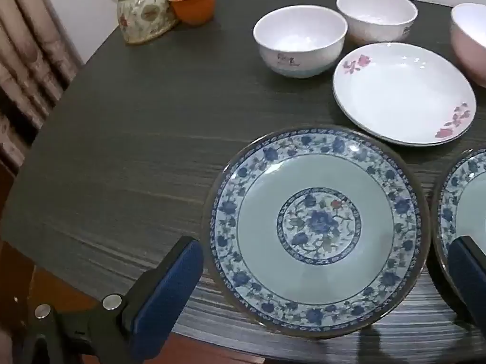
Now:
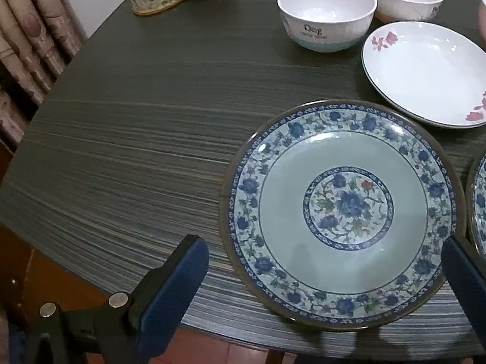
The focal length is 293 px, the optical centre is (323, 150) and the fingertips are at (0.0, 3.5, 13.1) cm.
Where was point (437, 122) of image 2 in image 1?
[404, 142]
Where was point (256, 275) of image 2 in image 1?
[234, 287]
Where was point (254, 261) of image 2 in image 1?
[232, 275]
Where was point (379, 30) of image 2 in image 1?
[351, 54]
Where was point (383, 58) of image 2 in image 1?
[354, 82]
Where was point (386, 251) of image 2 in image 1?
[354, 265]
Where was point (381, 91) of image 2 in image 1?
[350, 115]
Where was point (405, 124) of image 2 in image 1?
[372, 145]
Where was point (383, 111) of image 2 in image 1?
[351, 134]
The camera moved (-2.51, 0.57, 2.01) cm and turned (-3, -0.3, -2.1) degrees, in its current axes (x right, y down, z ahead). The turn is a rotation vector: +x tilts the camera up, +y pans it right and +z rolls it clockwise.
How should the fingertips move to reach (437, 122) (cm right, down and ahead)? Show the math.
Match in image 1: (404, 142)
Lens distortion: too large to triangulate
Depth by eye ≈ 24.5 cm
Right of the camera ≈ 10.1 cm
Down from the camera ≈ -2.5 cm
Offset = (right, down, depth) - fingertips = (10.1, -2.5, 24.5) - (0.0, 3.5, 13.1) = (10.1, -6.0, 11.4) cm
Is that point where the fingertips would close? no
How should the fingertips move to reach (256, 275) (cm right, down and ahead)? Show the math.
Match in image 1: (234, 287)
Lens distortion: too large to triangulate
Depth by eye ≈ 19.0 cm
Right of the camera ≈ -4.7 cm
Down from the camera ≈ 8.9 cm
Offset = (right, down, depth) - fingertips = (-4.7, 8.9, 19.0) - (0.0, 3.5, 13.1) = (-4.7, 5.4, 5.9) cm
Is that point where the fingertips would close? no
